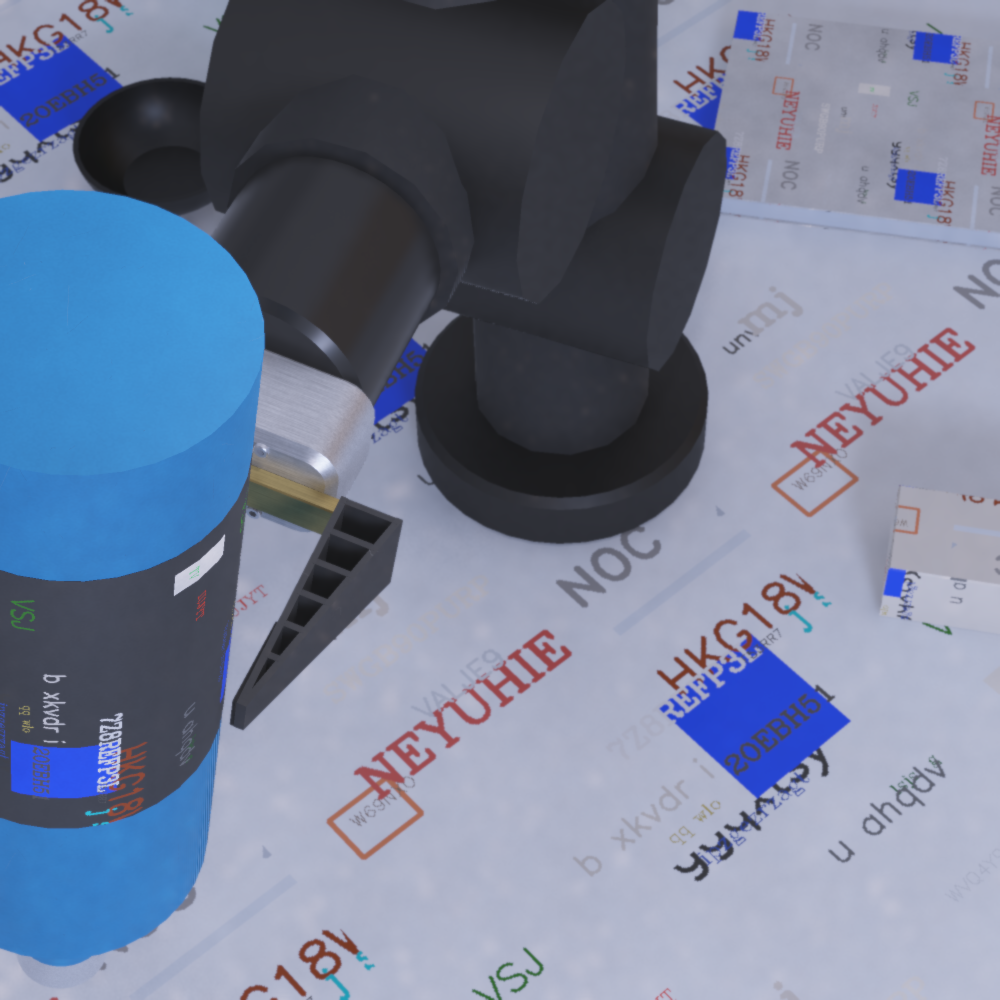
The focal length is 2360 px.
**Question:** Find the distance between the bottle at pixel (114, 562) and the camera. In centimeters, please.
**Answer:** 54.9 centimetres.

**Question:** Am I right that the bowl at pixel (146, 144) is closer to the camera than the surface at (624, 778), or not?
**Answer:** No.

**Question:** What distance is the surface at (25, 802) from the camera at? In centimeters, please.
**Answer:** 63.0 centimetres.

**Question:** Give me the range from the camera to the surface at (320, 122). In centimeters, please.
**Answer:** 76.8 centimetres.

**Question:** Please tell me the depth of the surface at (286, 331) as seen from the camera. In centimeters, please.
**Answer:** 72.4 centimetres.

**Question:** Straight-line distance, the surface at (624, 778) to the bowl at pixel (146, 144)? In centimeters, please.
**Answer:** 46.7 centimetres.

